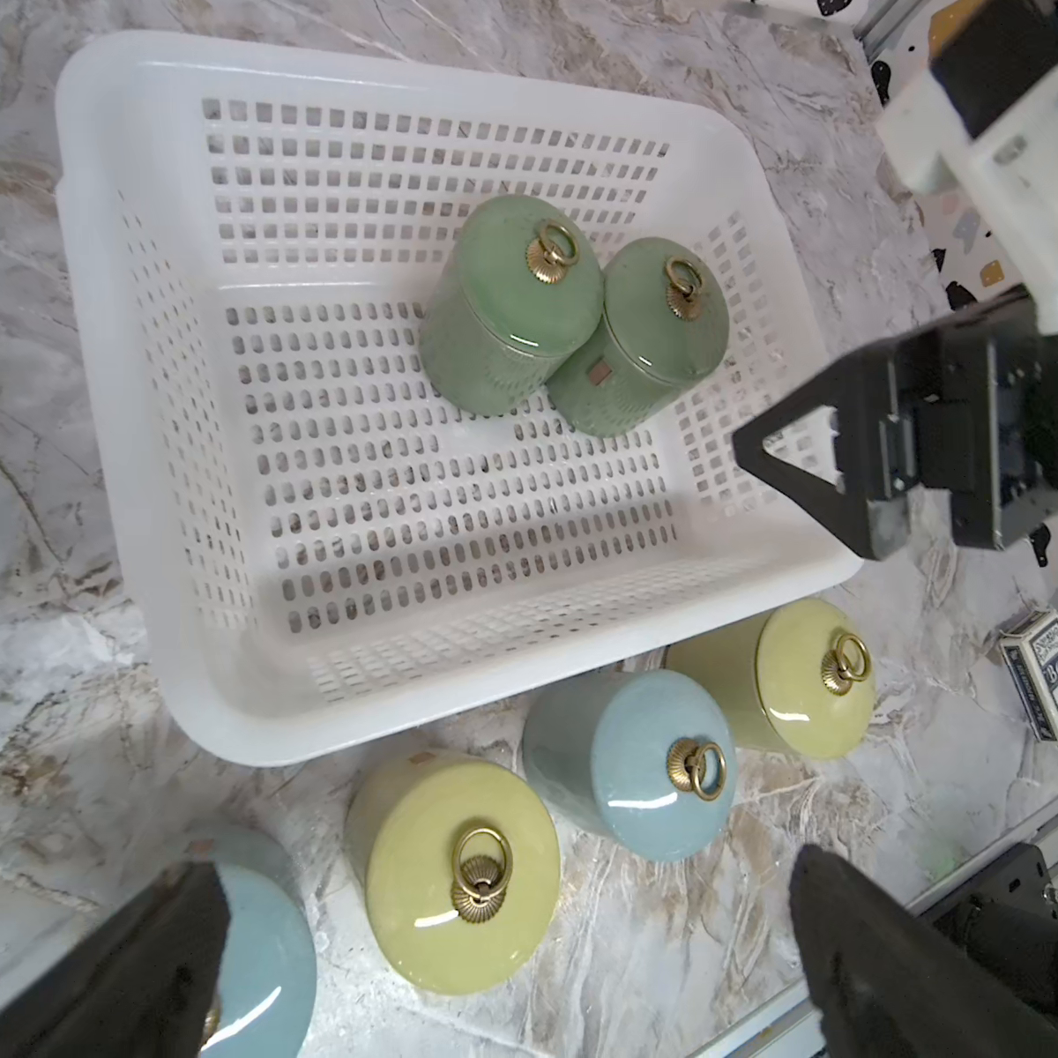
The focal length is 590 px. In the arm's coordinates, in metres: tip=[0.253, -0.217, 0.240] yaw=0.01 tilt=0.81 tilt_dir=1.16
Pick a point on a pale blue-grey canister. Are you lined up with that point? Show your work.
Pale blue-grey canister: at (627, 736)
Going straight down, the gripper lands at: (334, 767)
Error right in the image ~ 0.114 m
Error up in the image ~ 0.015 m
Image right, in the arm's axes = (cos(yaw), sin(yaw)) = (cos(0.01), sin(0.01)) = (1.000, 0.010)
Image up, in the arm's axes = (-sin(yaw), cos(yaw)) = (-0.010, 1.000)
Move = error right * image right + error up * image up = 0.114 * (1.000, 0.010) + 0.015 * (-0.010, 1.000) = (0.114, 0.016) m
Target = tip + move = (0.253, -0.217) + (0.114, 0.016) = (0.367, -0.201) m
Distance to move = sqrt(0.114**2 + 0.016**2) = 0.115 m
Lined up (within 0.02 m)? 0.115 >= 0.02, so no
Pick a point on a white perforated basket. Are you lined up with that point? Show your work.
White perforated basket: at (386, 560)
Going straight down, the gripper lands at: (334, 767)
Error right in the image ~ 0.020 m
Error up in the image ~ 0.100 m
Image right, in the arm's axes = (cos(yaw), sin(yaw)) = (cos(0.01), sin(0.01)) = (1.000, 0.010)
Image up, in the arm's axes = (-sin(yaw), cos(yaw)) = (-0.010, 1.000)
Move = error right * image right + error up * image up = 0.020 * (1.000, 0.010) + 0.100 * (-0.010, 1.000) = (0.019, 0.100) m
Target = tip + move = (0.253, -0.217) + (0.019, 0.100) = (0.272, -0.117) m
Distance to move = sqrt(0.019**2 + 0.100**2) = 0.102 m
Lined up (within 0.02 m)? 0.102 >= 0.02, so no
